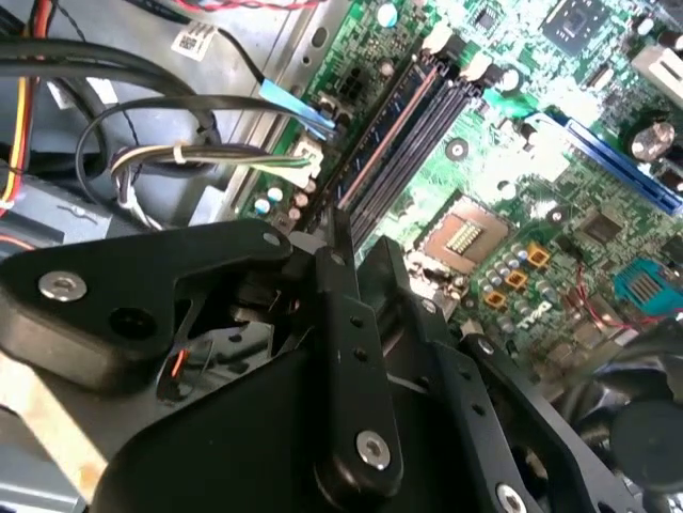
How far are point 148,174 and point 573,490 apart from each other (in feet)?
0.75

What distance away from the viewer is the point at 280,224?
0.23 metres

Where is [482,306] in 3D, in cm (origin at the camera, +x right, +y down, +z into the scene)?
(9.4, 3.3, 27.7)

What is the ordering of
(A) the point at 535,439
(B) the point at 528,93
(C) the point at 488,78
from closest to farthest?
(A) the point at 535,439
(C) the point at 488,78
(B) the point at 528,93

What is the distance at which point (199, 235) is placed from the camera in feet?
0.31

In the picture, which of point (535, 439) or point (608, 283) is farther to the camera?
point (608, 283)

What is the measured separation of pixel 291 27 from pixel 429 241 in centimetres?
13.2

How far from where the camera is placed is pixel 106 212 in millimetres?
182

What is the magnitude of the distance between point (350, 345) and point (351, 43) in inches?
6.00

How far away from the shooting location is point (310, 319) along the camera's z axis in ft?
0.33

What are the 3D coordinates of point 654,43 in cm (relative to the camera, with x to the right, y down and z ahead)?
(14.2, -9.6, 18.9)

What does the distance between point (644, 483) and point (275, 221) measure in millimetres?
220

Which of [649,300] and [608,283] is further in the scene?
[608,283]

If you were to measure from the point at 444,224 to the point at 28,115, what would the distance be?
7.70 inches

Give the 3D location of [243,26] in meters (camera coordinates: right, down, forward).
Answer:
(-0.044, -0.105, 0.192)

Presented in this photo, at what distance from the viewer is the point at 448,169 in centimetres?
22.2

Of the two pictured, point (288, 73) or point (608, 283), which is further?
point (608, 283)

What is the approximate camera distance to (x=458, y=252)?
25.0 centimetres

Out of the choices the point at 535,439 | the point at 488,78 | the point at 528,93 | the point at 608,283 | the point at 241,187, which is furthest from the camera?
the point at 608,283

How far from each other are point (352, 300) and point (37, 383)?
6.0cm

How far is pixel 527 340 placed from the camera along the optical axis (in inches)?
11.66

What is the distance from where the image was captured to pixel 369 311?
97 mm

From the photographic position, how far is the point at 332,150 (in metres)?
0.20
